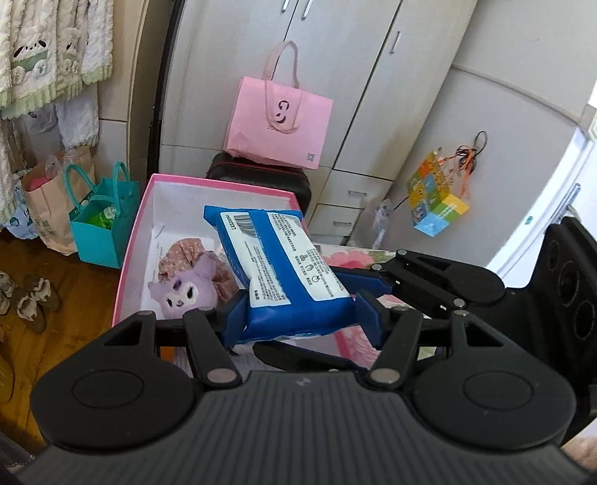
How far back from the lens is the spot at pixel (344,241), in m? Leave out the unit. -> 1.473
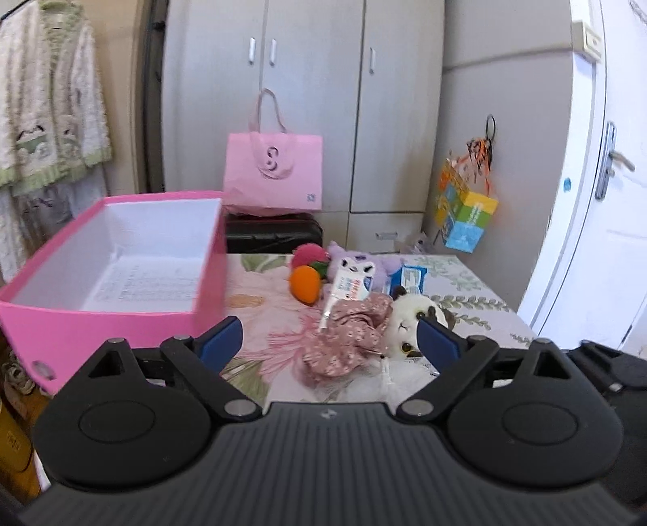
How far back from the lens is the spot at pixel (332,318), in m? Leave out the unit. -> 0.235
